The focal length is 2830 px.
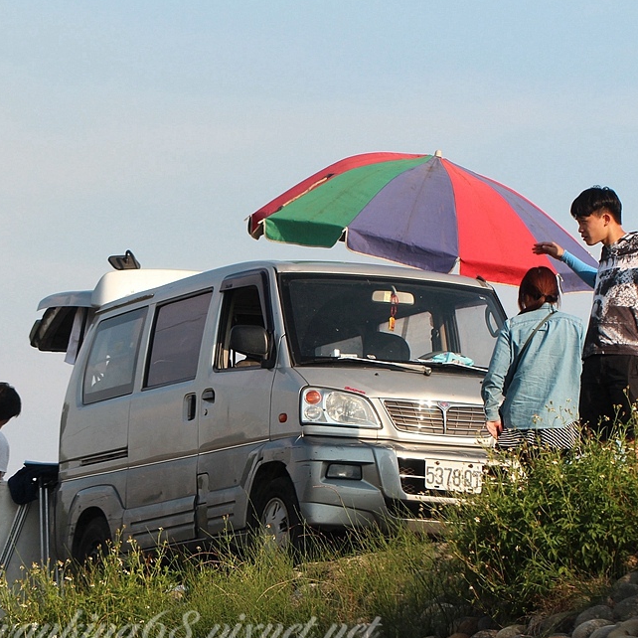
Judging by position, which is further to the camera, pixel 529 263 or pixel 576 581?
pixel 529 263

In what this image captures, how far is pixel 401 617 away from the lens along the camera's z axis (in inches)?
522

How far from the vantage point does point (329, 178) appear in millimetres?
23622

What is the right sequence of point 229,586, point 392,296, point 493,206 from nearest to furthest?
point 229,586 → point 392,296 → point 493,206

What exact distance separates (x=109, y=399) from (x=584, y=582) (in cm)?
960

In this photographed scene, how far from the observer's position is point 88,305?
25670mm

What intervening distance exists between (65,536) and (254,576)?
6969 millimetres

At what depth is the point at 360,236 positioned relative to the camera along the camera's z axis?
71.5 feet

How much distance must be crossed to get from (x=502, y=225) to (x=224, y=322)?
181 inches

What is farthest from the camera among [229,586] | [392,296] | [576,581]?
[392,296]

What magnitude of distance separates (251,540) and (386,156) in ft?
26.1

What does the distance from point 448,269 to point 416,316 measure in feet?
9.54

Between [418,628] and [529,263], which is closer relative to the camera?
[418,628]

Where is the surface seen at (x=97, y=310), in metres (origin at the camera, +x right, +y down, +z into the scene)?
(-1.95, -0.07, 24.92)

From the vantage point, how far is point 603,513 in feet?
41.1

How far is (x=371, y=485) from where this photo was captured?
659 inches

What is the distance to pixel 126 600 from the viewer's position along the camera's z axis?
1539cm

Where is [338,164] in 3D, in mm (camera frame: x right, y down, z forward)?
(167, -1329, 24343)

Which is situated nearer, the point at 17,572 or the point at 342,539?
the point at 342,539

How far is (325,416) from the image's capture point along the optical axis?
17.0 meters

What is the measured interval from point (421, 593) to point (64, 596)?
3.06 meters

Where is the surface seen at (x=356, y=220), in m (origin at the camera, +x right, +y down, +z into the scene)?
(0.29, -0.77, 22.02)

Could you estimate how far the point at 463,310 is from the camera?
1977cm
